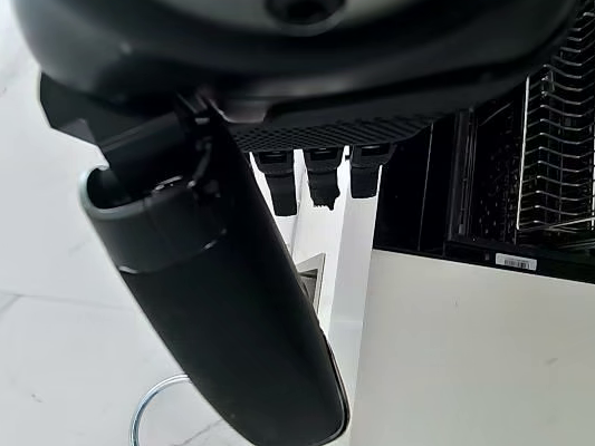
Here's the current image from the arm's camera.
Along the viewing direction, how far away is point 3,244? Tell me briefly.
The image puts point 3,244 at a depth of 30.8 inches.
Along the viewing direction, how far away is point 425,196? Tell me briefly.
The image puts point 425,196 at a depth of 17.7 inches.
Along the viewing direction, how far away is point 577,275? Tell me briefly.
The image puts point 577,275 at a depth of 17.5 inches.
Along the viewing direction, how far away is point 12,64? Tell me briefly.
The image puts point 12,64 at a depth of 34.5 inches.
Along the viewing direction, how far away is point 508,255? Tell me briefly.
The image puts point 508,255 at a depth of 17.6 inches.
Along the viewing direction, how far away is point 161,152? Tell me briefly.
The image puts point 161,152 at a depth of 2.5 inches.
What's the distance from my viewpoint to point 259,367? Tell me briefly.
The range from the camera to point 259,367 is 3.1 inches.
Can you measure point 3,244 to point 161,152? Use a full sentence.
The segment joining point 3,244 and point 161,152 has a length of 39.3 inches.
